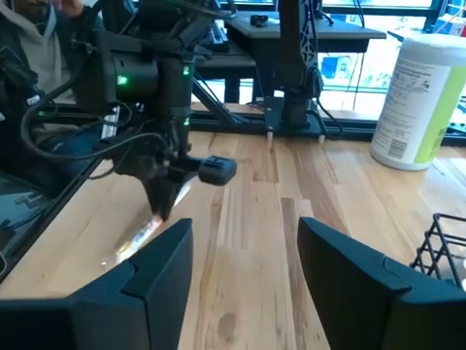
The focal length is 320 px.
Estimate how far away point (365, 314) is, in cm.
6.7
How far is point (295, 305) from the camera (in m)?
0.322
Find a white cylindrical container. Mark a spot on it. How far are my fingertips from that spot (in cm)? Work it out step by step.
Where the fingertips would meet: pixel (252, 228), depth ≈ 10.9 cm
White cylindrical container: pixel (438, 57), depth ≈ 45.9 cm
Ahead = object depth − fingertip depth = 45.9 − 10.9 = 35.0 cm
Right of the fingertips ≈ 30.9 cm
Down from the fingertips ≈ -19.1 cm
Straight-line distance = √(ahead² + right² + down²) = √(35.0² + 30.9² + (-19.1)²) = 50.4 cm
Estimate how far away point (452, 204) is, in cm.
47.4
